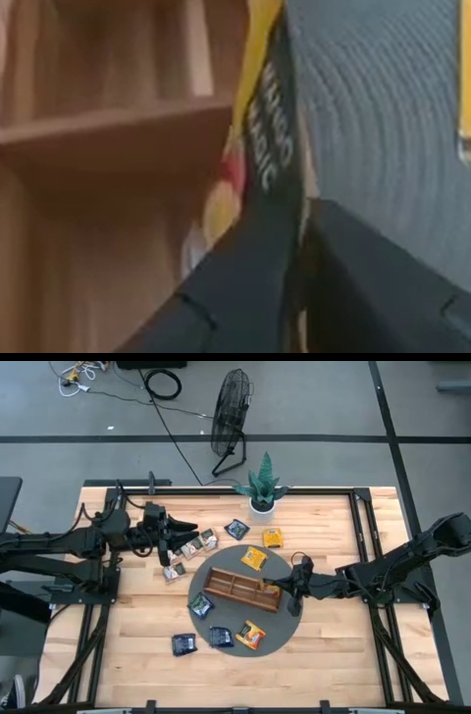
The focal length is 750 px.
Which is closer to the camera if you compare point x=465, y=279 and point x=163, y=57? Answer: Point x=465, y=279 is nearer the lens.
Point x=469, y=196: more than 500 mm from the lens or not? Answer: no
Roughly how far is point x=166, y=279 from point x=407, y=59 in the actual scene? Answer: The distance is about 101 mm.
